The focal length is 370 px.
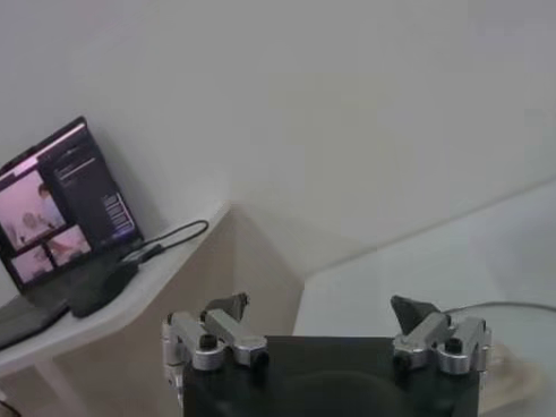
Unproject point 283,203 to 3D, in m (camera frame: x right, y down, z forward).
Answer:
(0.012, -0.009, 0.704)

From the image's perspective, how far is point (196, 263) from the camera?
31.44 inches

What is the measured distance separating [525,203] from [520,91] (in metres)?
0.174

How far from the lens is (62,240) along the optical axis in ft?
2.578

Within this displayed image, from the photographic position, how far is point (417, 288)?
1.697ft

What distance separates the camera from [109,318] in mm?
400

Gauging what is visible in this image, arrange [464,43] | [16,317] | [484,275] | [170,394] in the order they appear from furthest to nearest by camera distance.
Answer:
[170,394] → [16,317] → [464,43] → [484,275]

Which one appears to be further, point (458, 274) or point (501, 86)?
point (501, 86)

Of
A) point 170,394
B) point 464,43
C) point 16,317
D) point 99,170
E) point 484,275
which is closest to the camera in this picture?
point 484,275

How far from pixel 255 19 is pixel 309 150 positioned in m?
0.229

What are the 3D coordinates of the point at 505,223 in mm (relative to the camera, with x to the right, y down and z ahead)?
(345, 23, 537)

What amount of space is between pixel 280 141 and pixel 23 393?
2.958ft

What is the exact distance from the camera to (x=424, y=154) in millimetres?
610

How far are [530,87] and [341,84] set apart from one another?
0.290 m

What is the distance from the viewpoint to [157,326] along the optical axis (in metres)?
0.886

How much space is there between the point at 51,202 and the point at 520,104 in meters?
0.870

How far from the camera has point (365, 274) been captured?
0.628 m

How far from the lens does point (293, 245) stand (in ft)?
2.389

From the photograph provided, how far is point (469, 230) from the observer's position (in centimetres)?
57.4

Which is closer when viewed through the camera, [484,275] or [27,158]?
[484,275]

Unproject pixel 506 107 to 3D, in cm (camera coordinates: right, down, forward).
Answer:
(35.8, -15.9, 55.4)

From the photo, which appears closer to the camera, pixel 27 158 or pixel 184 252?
pixel 184 252

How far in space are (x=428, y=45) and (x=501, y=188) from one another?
262mm
